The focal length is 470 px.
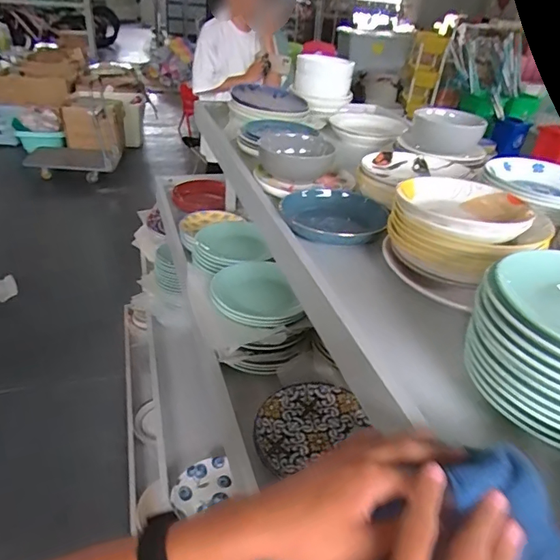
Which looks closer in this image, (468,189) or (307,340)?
(468,189)

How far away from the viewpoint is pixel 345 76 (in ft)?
4.321

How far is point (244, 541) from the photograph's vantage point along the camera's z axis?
12.60 inches

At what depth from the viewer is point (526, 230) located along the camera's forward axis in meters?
0.615

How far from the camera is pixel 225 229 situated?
3.746 feet

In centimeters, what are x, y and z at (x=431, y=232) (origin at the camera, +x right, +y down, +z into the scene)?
(19.2, -6.0, 59.8)

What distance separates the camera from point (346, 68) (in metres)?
1.304

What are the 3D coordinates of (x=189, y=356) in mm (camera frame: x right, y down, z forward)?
(-292, 248, 1532)

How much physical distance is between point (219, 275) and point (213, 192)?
710mm

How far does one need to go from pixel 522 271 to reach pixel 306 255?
346 millimetres

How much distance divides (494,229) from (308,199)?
327 mm

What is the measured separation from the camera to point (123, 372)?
7.108 feet

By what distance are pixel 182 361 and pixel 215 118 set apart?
0.773m

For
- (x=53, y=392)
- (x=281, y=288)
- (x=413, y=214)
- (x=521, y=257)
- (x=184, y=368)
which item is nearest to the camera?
(x=521, y=257)

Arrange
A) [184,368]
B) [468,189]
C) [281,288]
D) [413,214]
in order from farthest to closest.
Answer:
[184,368] > [281,288] > [468,189] > [413,214]

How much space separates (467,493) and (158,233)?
1.682 metres

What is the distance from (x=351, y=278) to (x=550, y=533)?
1.551ft

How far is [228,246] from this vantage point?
1.137 m

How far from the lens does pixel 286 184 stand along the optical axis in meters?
0.915

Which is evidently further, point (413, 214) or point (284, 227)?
point (284, 227)

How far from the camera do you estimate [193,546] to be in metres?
0.325

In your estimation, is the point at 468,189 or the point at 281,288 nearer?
the point at 468,189

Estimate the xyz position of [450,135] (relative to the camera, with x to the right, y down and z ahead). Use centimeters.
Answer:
(37.4, -31.6, 103.7)
